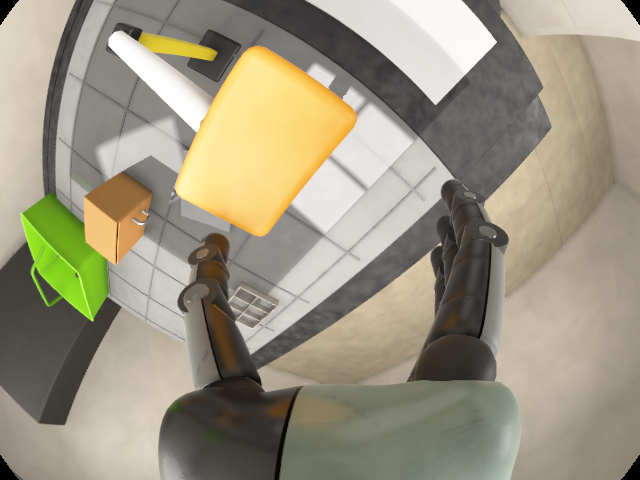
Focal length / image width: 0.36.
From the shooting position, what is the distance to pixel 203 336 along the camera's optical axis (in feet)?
0.226

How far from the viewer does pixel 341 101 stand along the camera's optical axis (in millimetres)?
101

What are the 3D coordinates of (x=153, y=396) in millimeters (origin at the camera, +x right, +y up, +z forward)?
(-1639, -1541, 1495)

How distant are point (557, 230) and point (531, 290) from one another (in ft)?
2.151

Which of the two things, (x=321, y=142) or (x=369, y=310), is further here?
(x=369, y=310)

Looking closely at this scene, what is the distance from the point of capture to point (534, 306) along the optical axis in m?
1.502

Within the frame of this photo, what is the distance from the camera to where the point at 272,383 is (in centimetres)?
249.7

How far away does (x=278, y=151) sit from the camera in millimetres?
111

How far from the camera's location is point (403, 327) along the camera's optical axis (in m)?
2.056

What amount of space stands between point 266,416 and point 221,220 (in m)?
0.540

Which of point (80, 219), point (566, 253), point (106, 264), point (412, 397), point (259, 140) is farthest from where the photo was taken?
point (566, 253)

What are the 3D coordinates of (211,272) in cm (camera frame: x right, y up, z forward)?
(-5.3, -1.6, 10.3)

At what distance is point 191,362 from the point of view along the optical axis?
63mm

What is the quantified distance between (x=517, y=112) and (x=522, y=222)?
4.995ft

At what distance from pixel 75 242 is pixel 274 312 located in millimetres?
763

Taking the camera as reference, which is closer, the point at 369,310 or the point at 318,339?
the point at 369,310

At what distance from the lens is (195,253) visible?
118 mm

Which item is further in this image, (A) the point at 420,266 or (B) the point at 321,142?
(A) the point at 420,266

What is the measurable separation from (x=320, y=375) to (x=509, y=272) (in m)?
2.585

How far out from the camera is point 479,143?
0.394 meters

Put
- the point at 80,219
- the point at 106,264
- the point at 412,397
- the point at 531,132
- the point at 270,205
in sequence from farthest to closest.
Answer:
the point at 106,264
the point at 80,219
the point at 531,132
the point at 270,205
the point at 412,397

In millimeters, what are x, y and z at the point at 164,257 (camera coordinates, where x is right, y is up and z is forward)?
(-480, -54, 604)

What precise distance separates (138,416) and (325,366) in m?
2.226
